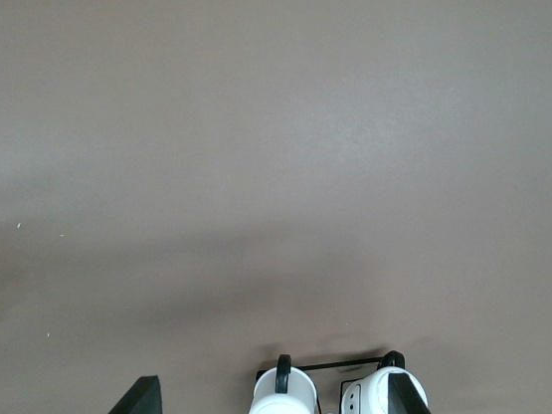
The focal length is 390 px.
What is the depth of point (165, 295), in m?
0.622
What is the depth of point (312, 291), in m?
0.615
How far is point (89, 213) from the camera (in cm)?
59.9
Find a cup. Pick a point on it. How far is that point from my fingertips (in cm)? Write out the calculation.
Where the fingertips would meet: at (275, 380), depth ≈ 16.4 cm
Cup: at (283, 403), depth ≈ 48.9 cm
Ahead = object depth − fingertip depth = 48.9 − 16.4 = 32.5 cm
Right of the fingertips ≈ -1.1 cm
Down from the fingertips ≈ 14.8 cm
Distance = √(ahead² + right² + down²) = √(32.5² + (-1.1)² + 14.8²) = 35.7 cm
